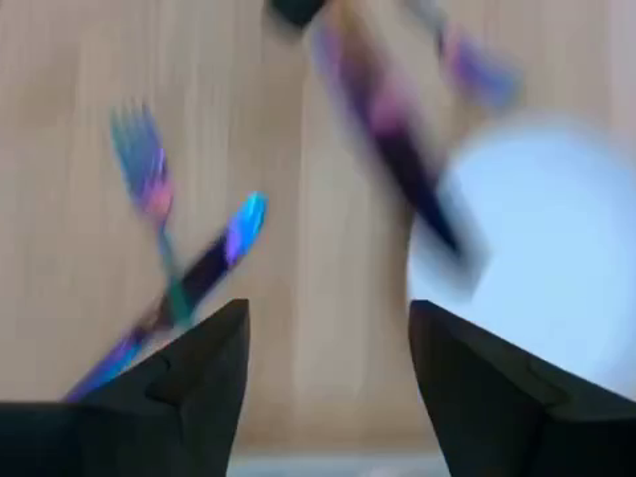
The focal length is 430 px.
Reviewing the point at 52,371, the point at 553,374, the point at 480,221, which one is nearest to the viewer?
the point at 553,374

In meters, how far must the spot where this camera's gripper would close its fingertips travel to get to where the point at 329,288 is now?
0.169

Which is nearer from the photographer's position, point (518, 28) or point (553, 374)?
point (553, 374)

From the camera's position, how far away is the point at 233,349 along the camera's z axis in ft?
0.273

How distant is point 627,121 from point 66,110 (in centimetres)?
39.7

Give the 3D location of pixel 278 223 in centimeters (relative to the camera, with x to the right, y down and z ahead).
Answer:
(-2.5, -1.0, 27.4)

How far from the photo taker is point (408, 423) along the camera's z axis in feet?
0.932

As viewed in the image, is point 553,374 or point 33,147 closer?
point 553,374

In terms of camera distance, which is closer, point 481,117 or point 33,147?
point 33,147

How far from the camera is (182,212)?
0.855 ft

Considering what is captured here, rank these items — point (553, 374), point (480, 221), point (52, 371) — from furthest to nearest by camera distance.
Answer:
point (480, 221) → point (52, 371) → point (553, 374)

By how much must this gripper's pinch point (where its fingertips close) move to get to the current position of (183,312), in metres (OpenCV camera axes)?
(-0.086, 0.025, 0.147)

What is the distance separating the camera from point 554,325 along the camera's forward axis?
308mm

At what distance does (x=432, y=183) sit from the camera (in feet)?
0.983

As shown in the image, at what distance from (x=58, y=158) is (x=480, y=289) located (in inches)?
11.07

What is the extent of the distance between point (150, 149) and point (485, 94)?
9.21 inches

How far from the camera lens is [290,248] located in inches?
10.80

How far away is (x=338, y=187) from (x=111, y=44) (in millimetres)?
167

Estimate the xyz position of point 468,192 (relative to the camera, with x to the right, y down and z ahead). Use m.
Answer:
(0.100, -0.031, 0.294)

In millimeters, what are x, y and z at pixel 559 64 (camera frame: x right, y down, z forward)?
(180, -130, 330)

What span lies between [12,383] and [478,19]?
1.269ft

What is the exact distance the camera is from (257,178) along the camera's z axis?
10.74 inches

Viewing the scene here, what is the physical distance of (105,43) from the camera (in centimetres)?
25.7

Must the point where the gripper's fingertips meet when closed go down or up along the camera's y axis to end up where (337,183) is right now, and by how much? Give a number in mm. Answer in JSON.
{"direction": "up", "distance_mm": 55}

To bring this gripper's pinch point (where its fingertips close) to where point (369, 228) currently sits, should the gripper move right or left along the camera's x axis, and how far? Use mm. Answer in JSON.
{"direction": "right", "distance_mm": 29}

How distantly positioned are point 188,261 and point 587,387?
0.227 metres

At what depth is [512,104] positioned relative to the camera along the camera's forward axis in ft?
1.043
